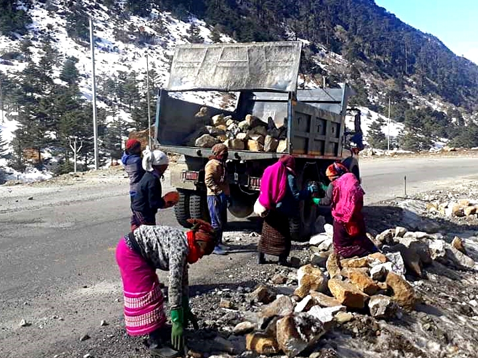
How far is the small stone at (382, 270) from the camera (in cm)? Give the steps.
Edges: (369, 270), (391, 270)
Actual size ≈ 22.1 cm
Size in the image = 391 − 369 = 22 px
Focal length ≈ 510 px
Distance from the camera = focal length × actual size ÷ size in the image = 510 × 22.1 ÷ 22 = 512.3 cm
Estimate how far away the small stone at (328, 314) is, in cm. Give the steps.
Edges: (308, 311), (343, 311)
Actual size ≈ 30.3 cm
Size in the image = 343 − 308 = 35 px
Distance from the camera = focal length × actual size ÷ size in the image = 510 × 30.3 ÷ 35 = 441.5 cm
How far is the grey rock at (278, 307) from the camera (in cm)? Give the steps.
Edges: (260, 311), (294, 306)
Actual size ≈ 28.7 cm
Size in the image = √((294 − 260)² + (311 − 306)²) = 34 px
Distance from the camera = focal length × actual size ÷ size in the image = 510 × 28.7 ÷ 34 = 430.5 cm
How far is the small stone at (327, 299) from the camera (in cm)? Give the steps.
Edges: (309, 294), (340, 305)
Actual size ≈ 29.7 cm
Size in the image = √((340 − 309)² + (305 − 294)²) = 33 px
Distance from the camera = focal length × actual size ÷ size in the image = 510 × 29.7 ÷ 33 = 459.0 cm
